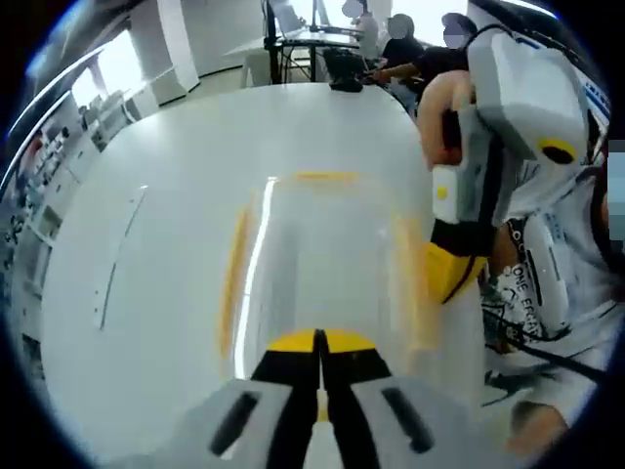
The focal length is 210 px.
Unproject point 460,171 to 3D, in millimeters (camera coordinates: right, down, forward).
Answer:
(77, -33, 87)

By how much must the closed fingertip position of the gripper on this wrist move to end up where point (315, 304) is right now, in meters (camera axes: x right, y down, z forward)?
(0.002, 0.022, 0.080)

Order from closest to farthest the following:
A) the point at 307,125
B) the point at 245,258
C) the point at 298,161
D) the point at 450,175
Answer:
1. the point at 450,175
2. the point at 245,258
3. the point at 298,161
4. the point at 307,125

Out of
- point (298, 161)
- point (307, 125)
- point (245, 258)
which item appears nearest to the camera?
point (245, 258)

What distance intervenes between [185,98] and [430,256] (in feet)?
13.07

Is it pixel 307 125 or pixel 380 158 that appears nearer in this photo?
pixel 380 158

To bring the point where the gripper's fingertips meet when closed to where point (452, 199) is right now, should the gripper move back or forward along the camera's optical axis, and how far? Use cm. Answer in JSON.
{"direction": "back", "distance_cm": 2.9}

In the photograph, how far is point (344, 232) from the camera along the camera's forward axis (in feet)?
0.81

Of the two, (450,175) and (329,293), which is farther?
(329,293)

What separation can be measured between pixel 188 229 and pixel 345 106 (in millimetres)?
415

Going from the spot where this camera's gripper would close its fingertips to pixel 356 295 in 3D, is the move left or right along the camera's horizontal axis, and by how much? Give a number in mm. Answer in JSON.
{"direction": "right", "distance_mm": 46}

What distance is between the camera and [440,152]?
0.11 meters

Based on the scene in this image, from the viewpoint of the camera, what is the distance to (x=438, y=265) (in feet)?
0.40

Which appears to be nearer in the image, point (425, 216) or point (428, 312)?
point (428, 312)

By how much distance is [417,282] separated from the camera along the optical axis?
0.21m

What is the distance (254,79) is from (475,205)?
2.70m

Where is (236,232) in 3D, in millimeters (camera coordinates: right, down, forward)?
(-101, -2, 249)

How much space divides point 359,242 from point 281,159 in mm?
185

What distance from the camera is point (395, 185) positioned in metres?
0.28

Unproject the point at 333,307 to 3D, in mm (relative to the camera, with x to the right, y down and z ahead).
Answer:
(18, 75, 202)

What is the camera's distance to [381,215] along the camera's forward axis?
0.26m

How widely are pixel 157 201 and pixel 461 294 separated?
48.6 centimetres

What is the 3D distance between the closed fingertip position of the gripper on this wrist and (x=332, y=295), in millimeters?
88

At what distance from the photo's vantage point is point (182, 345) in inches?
6.87

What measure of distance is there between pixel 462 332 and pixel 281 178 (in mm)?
321

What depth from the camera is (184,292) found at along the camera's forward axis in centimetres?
20.7

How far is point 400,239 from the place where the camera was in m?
0.24
